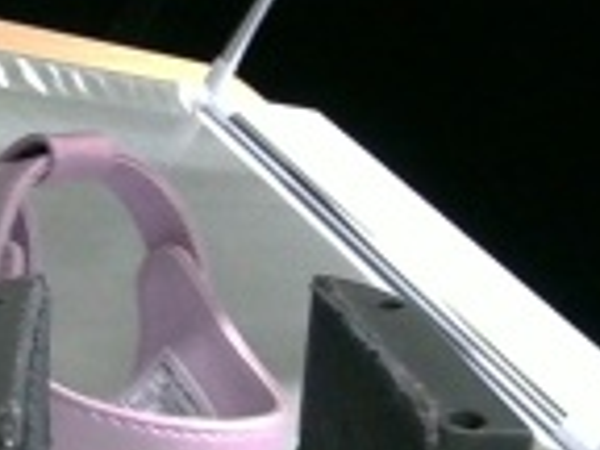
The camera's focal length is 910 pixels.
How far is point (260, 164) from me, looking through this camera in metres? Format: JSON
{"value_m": 0.46}

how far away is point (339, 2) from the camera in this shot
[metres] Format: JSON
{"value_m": 1.46}

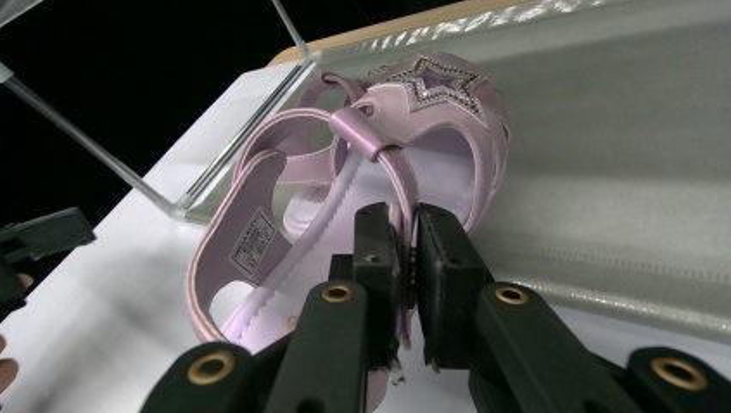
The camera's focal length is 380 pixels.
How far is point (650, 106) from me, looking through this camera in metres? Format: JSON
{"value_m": 0.20}

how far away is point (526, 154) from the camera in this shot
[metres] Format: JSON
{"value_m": 0.22}

